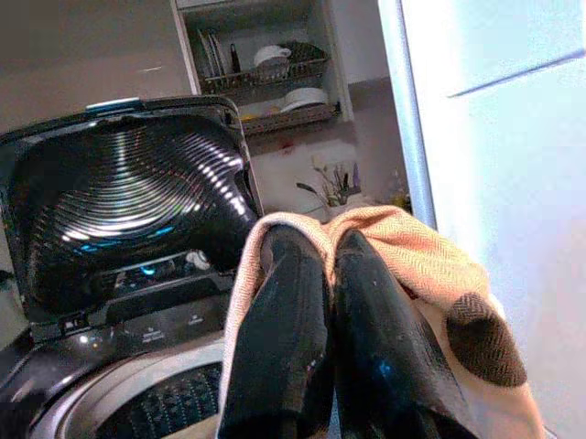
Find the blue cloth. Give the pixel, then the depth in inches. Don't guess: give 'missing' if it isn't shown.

missing

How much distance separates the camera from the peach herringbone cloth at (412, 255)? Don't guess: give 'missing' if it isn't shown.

3.8 in

